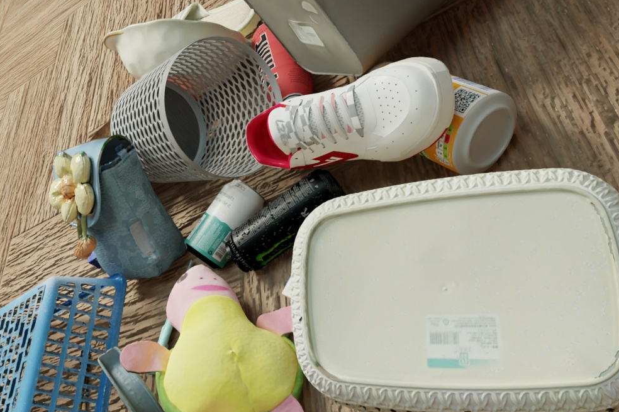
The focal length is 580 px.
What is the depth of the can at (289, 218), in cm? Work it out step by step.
Edge pixels: (232, 259), (337, 181)
Actual span across the view ~ 14.2 cm
Apparent span = sqrt((337 - 232)**2 + (259 - 181)**2) = 131 px
Distance = focal length * actual span / apparent span = 580 * 14.2 / 131 = 62.9 cm
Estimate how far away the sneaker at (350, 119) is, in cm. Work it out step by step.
Edge pixels: (252, 156), (453, 86)
Actual span across the view ~ 20.4 cm
Apparent span = sqrt((453 - 252)**2 + (156 - 86)**2) = 213 px
Distance = focal length * actual span / apparent span = 580 * 20.4 / 213 = 55.5 cm
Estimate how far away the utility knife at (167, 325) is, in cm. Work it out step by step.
Edge pixels: (191, 259), (162, 345)
Actual span across the view ~ 10.8 cm
Apparent span = sqrt((191 - 162)**2 + (345 - 259)**2) = 91 px
Distance = focal length * actual span / apparent span = 580 * 10.8 / 91 = 68.8 cm
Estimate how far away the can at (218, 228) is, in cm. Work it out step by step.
Edge pixels: (250, 187), (200, 259)
Actual span across the view ~ 10.4 cm
Apparent span = sqrt((250 - 200)**2 + (259 - 187)**2) = 88 px
Distance = focal length * actual span / apparent span = 580 * 10.4 / 88 = 68.5 cm
